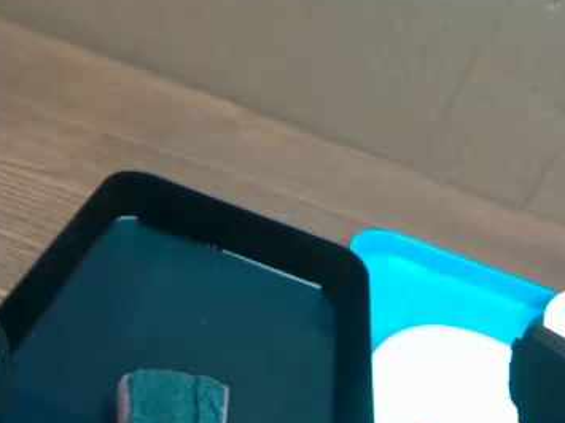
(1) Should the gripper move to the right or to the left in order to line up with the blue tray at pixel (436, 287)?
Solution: Right
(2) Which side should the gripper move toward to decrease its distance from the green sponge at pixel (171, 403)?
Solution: Left
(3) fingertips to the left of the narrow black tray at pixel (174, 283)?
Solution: No
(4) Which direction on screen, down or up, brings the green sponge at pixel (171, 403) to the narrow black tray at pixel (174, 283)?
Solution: Up
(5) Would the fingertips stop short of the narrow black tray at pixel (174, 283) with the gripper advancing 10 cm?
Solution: Yes
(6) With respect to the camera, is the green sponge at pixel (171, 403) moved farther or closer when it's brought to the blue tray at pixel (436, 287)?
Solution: Farther
